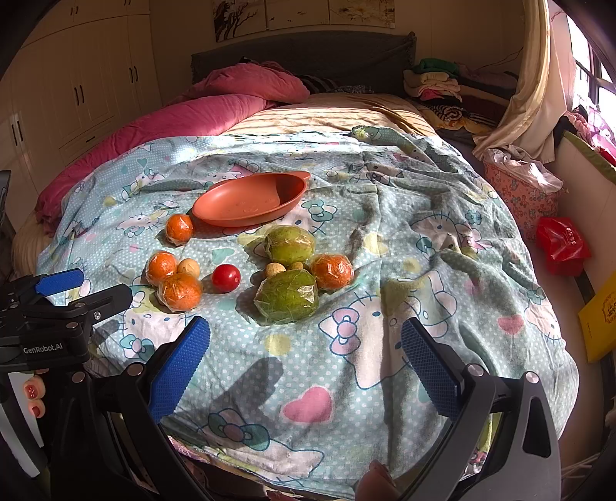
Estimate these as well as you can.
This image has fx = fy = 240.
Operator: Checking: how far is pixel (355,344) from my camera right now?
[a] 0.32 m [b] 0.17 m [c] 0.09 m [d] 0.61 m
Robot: [b]
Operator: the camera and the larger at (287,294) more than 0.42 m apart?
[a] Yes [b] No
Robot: [b]
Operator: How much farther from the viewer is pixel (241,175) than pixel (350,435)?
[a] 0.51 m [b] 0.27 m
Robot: [b]
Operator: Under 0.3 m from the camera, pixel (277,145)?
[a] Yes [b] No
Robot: [b]
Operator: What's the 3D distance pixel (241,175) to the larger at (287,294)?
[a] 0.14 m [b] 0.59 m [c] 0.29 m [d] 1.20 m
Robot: [c]
